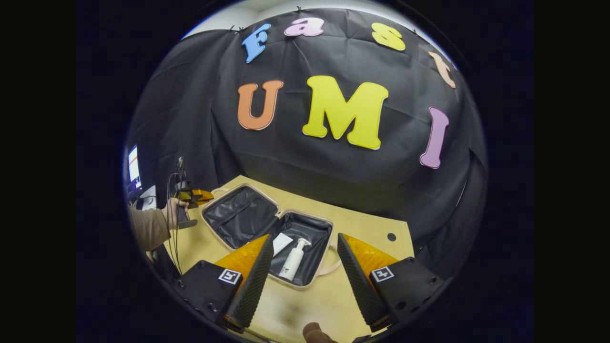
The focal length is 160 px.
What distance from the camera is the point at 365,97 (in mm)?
536

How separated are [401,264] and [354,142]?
64.8 centimetres

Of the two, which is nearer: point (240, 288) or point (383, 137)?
point (240, 288)

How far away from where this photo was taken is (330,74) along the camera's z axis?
0.528 meters

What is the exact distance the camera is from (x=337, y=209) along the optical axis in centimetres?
76.4

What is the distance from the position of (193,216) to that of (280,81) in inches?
32.70

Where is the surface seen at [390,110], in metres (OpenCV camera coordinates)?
(0.376, -0.368, 0.521)

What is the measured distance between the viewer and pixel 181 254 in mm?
389

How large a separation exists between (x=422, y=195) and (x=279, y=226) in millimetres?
701

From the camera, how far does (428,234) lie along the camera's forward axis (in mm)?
689

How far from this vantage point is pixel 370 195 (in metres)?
0.721

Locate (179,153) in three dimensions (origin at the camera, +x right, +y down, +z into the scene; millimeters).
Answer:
(-701, -214, 675)

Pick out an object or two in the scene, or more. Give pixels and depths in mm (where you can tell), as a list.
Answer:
- wooden table (371, 229): 644 mm
- white pump bottle (291, 259)
- white tube (280, 243)

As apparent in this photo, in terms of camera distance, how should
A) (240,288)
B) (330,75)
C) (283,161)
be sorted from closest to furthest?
1. (240,288)
2. (330,75)
3. (283,161)

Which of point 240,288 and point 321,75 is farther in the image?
point 321,75

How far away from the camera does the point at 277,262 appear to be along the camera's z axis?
0.452 meters

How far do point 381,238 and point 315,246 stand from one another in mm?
311

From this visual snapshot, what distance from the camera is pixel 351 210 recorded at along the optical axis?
0.797 metres
